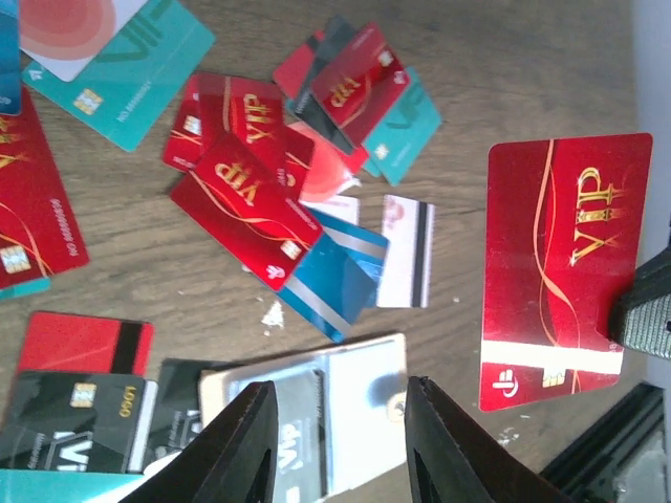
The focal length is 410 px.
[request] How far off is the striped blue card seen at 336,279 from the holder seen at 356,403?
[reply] ~9.0 cm
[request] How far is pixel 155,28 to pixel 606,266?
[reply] ~23.5 cm
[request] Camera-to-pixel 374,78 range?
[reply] ~30.1 cm
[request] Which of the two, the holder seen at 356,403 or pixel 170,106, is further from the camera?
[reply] The holder seen at 356,403
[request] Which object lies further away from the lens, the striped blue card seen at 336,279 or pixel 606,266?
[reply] The striped blue card seen at 336,279
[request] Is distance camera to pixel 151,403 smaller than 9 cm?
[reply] No
